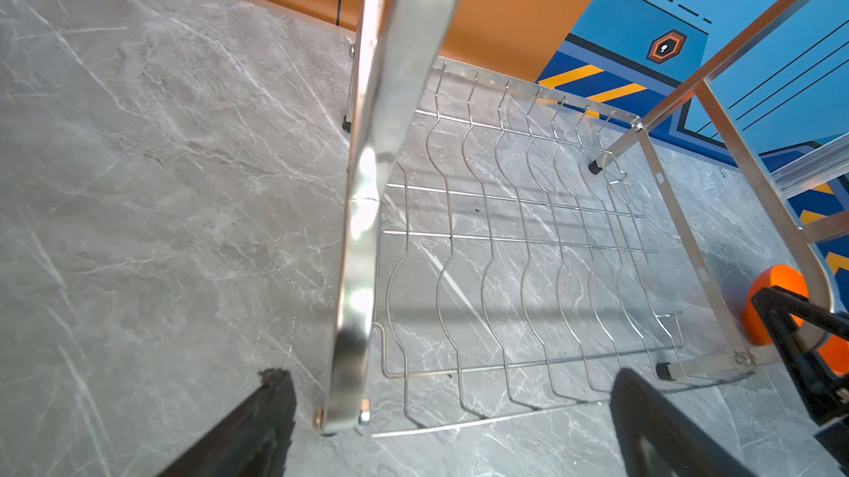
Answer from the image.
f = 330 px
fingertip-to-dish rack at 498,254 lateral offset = Right 44 millimeters
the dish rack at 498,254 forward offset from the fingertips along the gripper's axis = 198 millimeters
